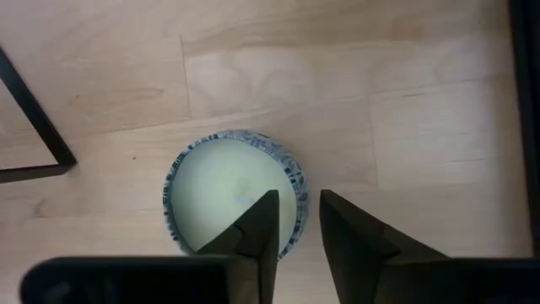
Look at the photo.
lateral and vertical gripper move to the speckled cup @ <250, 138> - 20 mm left, 18 mm up
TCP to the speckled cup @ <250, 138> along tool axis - 24 mm
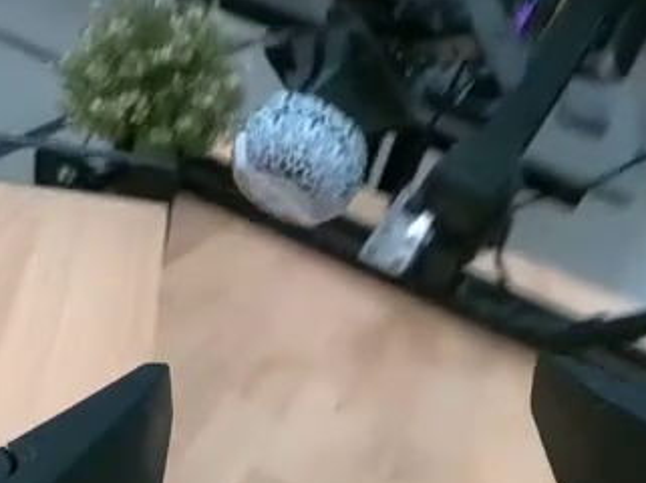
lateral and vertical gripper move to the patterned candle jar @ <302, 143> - 3 mm left, 5 mm up
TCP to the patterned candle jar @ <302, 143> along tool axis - 215 mm
